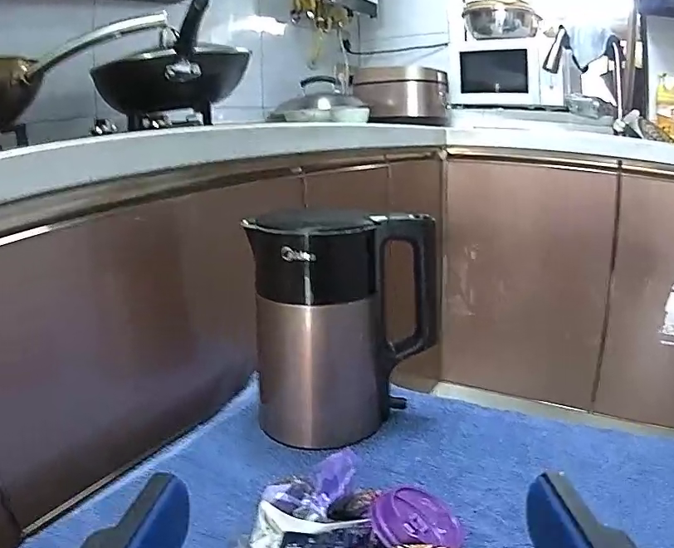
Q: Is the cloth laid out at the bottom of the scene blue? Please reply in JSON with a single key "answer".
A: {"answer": "yes"}
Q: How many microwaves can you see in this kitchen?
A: There is one microwave, a white one on the counter.
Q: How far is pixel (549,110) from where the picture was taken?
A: ~157.2 cm
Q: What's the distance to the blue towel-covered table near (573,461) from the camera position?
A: ~47.0 cm
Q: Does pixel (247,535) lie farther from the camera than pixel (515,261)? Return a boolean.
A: False
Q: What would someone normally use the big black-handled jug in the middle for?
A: It is an electric kettle, normally used for boiling water.
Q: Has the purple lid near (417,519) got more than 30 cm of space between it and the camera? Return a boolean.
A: True
